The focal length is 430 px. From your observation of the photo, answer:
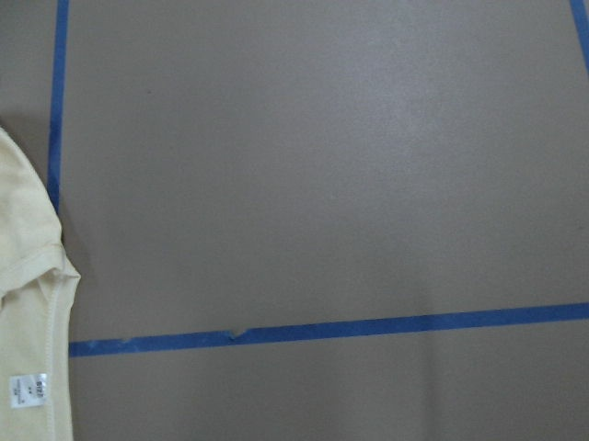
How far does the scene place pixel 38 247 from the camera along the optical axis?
29.6 cm

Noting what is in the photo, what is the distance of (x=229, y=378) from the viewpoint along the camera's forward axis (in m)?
0.277

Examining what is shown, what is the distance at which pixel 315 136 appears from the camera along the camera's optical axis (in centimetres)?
30.7

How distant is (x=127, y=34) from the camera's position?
341 mm

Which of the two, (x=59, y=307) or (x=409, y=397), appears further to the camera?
(x=59, y=307)

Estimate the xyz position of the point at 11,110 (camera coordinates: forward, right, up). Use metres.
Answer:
(0.335, -0.224, 0.086)

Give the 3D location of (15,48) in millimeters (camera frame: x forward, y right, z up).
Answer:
(348, -230, 141)

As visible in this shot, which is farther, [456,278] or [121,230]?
[121,230]

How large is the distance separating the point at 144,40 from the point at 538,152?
306 mm

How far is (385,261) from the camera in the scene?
0.284 m

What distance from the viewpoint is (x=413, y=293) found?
0.278 metres

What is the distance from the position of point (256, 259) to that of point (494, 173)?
173mm

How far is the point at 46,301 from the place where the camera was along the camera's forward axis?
0.289 meters

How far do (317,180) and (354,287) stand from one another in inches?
3.08

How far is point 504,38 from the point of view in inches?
12.26

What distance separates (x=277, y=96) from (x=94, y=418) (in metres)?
0.255

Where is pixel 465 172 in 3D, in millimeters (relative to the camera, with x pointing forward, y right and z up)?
(292, 116, 32)

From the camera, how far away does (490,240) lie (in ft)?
0.921

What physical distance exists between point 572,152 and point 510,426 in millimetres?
184

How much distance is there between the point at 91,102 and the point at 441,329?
30.4cm

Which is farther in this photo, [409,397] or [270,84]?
[270,84]
